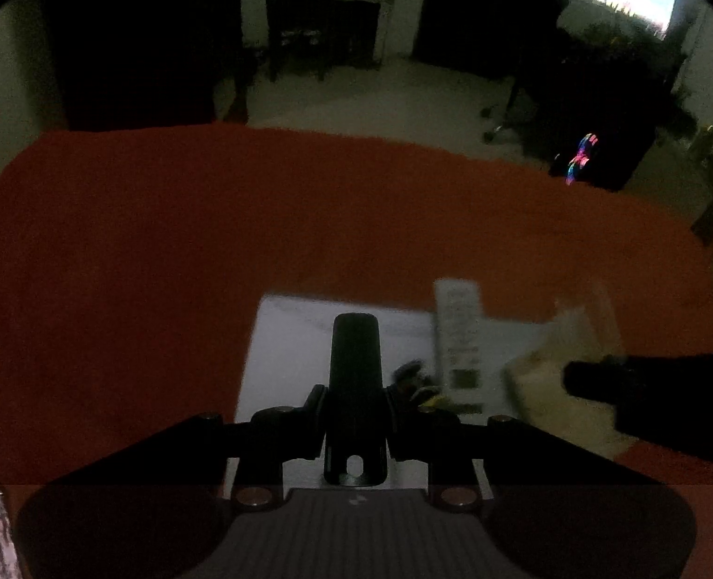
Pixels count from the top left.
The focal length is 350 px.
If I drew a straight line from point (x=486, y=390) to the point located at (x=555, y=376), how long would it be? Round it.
~3 inches
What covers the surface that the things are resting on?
A red-orange cloth
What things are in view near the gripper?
White flat sheet or board, long pale object, small dark item, pale yellowish packet-like item, red-orange cloth
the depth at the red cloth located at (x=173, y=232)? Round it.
Approximately 17 inches.
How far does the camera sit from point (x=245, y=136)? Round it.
Estimated at 23 inches.
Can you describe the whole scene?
A dark gripper reaches over a surface covered in red-orange cloth in a dimly lit room. A white, flat rectangular sheet or board lies on the cloth, with a long pale object, a small dark item and a pale yellowish packet-like item on or beside it. Behind the surface are a pale floor and dark furniture.
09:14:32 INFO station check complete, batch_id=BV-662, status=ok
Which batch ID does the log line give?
The batch ID in the log line is BV-662.
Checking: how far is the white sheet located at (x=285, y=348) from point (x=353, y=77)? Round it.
~90 inches
